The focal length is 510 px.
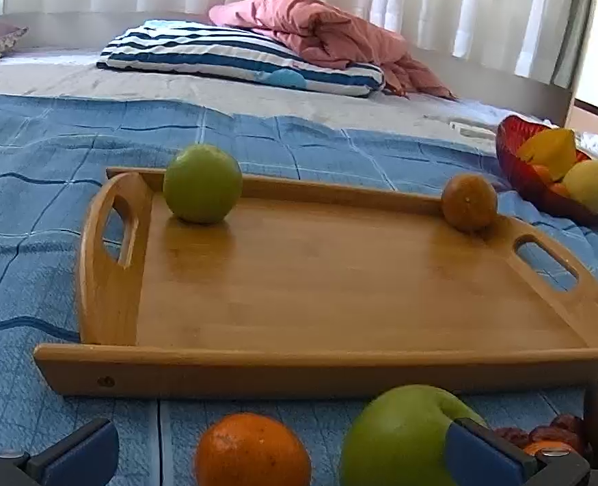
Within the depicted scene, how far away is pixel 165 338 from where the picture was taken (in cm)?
24.7

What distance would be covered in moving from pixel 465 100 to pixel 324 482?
5.541 ft

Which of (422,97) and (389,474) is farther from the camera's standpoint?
(422,97)

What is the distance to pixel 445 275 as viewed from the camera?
0.37m

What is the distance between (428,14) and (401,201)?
1.51 m

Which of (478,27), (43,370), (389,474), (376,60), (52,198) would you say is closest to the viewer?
(389,474)

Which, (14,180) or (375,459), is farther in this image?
(14,180)

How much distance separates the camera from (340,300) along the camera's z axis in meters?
0.31

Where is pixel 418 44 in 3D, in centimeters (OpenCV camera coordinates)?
(43.5, -73.3, 173.6)

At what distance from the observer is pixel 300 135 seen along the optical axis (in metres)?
0.69

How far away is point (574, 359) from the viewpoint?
263 mm

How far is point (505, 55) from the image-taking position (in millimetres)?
1794

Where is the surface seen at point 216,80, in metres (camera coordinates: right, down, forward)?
(-0.189, -0.383, 1.143)

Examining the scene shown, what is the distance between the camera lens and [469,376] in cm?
24.7

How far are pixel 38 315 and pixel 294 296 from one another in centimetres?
14.9

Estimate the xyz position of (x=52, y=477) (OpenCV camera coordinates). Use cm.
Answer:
(-5.1, 4.7, 8.9)

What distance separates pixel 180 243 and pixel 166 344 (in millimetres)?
112

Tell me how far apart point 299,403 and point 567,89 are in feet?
6.63

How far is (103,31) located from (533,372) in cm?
171.0

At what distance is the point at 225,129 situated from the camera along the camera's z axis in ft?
2.11

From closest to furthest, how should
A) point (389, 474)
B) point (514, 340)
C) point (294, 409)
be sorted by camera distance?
point (389, 474) → point (294, 409) → point (514, 340)

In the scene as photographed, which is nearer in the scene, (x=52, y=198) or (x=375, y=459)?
(x=375, y=459)

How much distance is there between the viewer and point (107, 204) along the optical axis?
1.019ft
